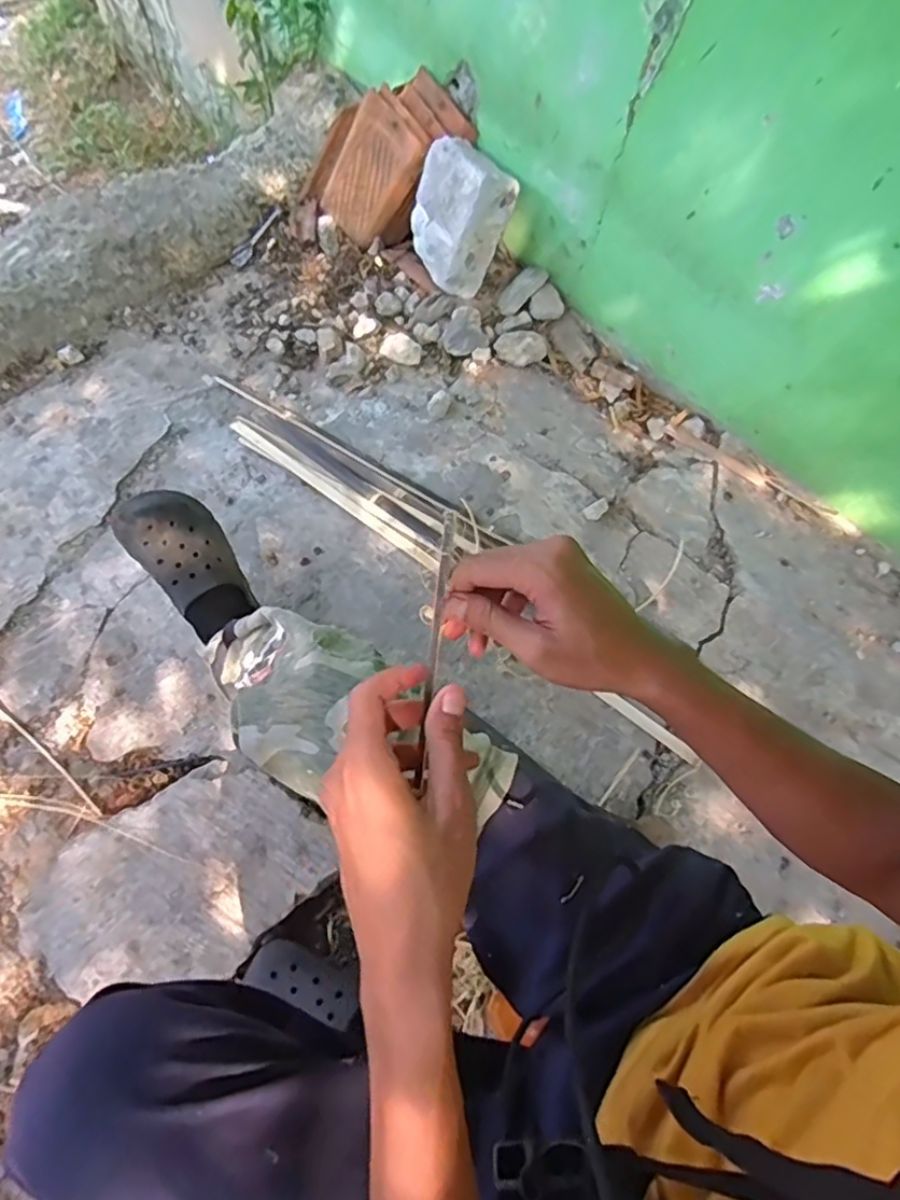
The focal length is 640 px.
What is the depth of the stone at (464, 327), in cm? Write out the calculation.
Edge pixels: (465, 304), (465, 357)
Real size ≈ 10.8 cm
Size in the image = 357 − 304 = 53 px
Depth = focal length × real size / size in the image = 640 × 10.8 / 53 = 130.4 cm
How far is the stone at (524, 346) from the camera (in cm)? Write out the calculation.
Edge pixels: (493, 349), (548, 349)
Real size ≈ 11.1 cm
Size in the image = 548 − 493 = 55 px
Depth = focal length × real size / size in the image = 640 × 11.1 / 55 = 129.2 cm
